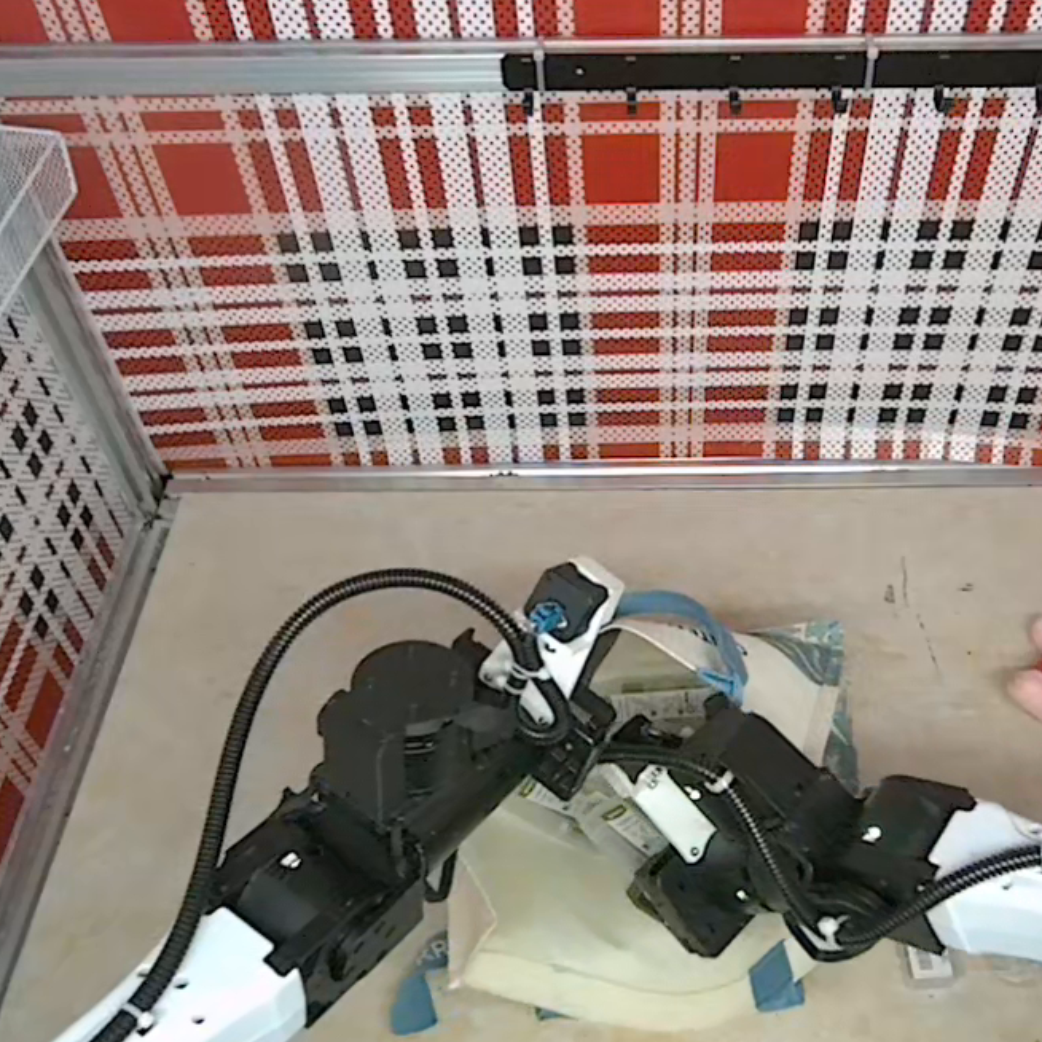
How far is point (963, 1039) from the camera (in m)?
0.875
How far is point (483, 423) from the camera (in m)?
1.256
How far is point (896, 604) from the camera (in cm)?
112.9
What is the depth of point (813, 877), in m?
0.624
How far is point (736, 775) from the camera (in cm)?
62.1
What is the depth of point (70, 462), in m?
1.145
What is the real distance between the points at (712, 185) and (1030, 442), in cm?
46.8
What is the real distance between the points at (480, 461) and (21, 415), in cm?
44.6
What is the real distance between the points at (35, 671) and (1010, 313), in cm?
98.1
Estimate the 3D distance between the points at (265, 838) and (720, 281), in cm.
73.2
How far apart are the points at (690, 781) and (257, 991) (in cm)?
24.3
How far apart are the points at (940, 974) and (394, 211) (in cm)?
78.7
